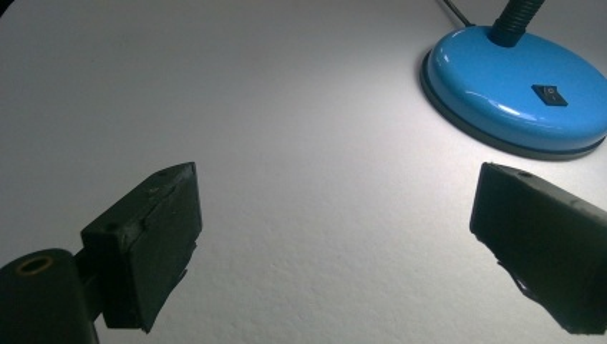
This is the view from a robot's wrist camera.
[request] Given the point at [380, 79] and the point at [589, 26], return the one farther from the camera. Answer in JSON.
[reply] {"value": "point at [589, 26]"}
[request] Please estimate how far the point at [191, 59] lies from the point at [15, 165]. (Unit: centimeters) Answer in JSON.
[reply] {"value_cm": 13.4}
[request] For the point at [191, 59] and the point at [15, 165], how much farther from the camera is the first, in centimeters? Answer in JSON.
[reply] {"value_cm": 7.2}
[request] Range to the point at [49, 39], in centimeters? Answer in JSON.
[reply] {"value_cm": 24.7}
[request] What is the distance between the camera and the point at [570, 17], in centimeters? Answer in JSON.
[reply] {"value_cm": 37.1}
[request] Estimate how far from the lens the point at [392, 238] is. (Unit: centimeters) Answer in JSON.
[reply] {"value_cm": 16.6}
